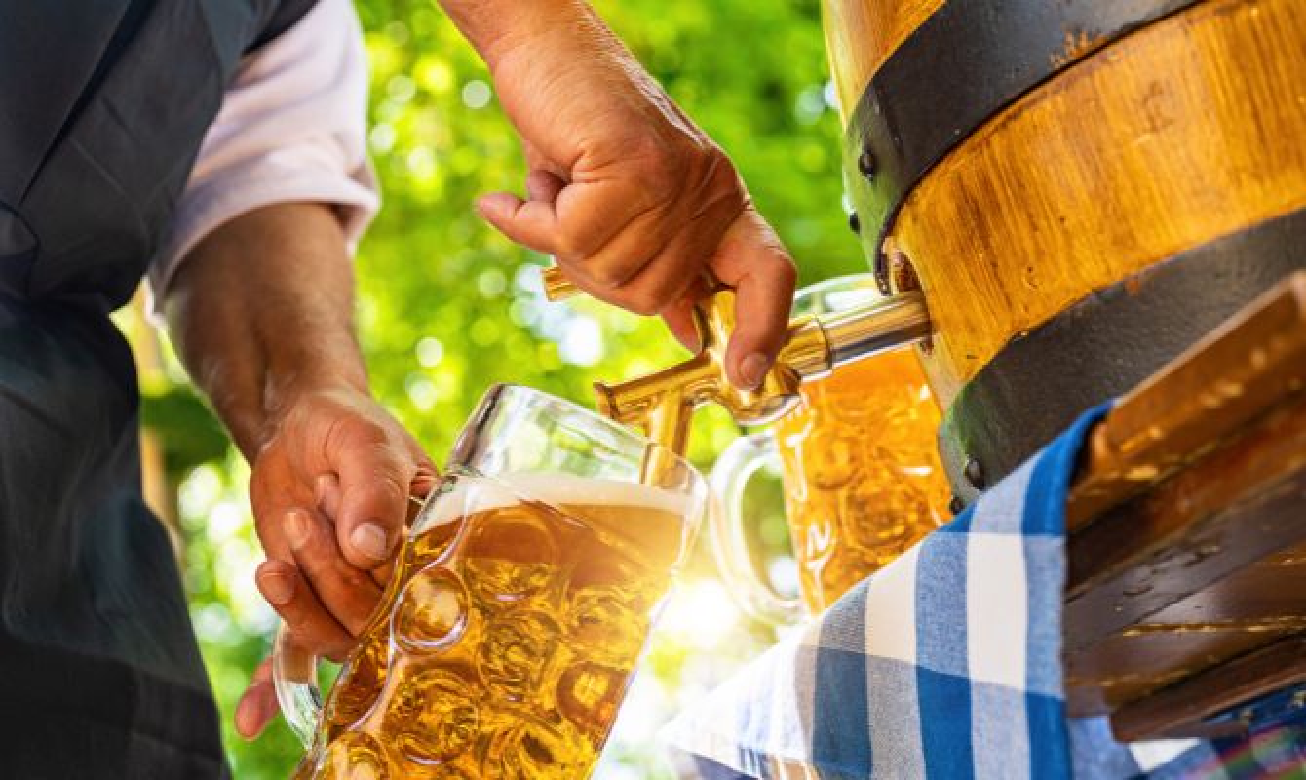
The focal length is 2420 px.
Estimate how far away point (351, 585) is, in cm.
124.7
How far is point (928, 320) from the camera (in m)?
1.113
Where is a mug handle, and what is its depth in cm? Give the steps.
Position in the image: (735, 535)
Edges: (731, 443), (759, 619)
Span in pixels = √((759 - 731)² + (619 - 443)²) = 178 px
Actual span ≈ 10.7 cm
Distance = focal length · actual span / span in pixels = 2420 · 10.7 / 178 = 145.5 cm
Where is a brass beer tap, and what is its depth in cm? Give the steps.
Position in the image: (780, 381)
Edges: (597, 392), (928, 326)
Span in pixels = √((928 - 597)² + (392 - 326)²) = 338 px
Actual span ≈ 16.0 cm
Distance = focal length · actual span / span in pixels = 2420 · 16.0 / 338 = 114.6 cm
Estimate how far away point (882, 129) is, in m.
1.114
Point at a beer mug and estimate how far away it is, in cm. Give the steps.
Position in the image: (837, 472)
Edges: (774, 621), (872, 277)
Span in pixels = √((872 - 774)² + (621 - 277)²) = 358 px
Actual span ≈ 20.6 cm
Distance = focal length · actual span / span in pixels = 2420 · 20.6 / 358 = 139.3 cm
